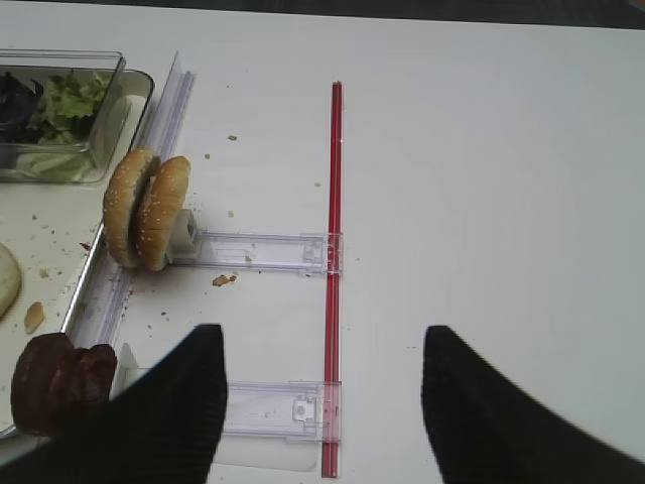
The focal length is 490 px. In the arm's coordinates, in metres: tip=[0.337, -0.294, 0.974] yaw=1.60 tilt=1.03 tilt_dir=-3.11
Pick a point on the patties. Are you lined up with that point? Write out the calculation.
Patties: pixel (58, 382)
Going straight down, the gripper lands: below the image
Gap right in the image ≈ -0.146 m
Gap up in the image ≈ 0.051 m
Image right, in the arm's axes = (cos(yaw), sin(yaw)) = (cos(1.60), sin(1.60)) = (-0.029, 1.000)
Image up, in the arm's axes = (-sin(yaw), cos(yaw)) = (-1.000, -0.029)
Move = gap right * image right + gap up * image up = -0.146 * (-0.029, 1.000) + 0.051 * (-1.000, -0.029) = (-0.047, -0.147) m
Goal = tip + move = (0.337, -0.294) + (-0.047, -0.147) = (0.290, -0.441) m
Distance to move = sqrt((-0.047)^2 + (-0.147)^2) = 0.154 m
Lined up (within 0.02 m)? 0.154 >= 0.02, so no
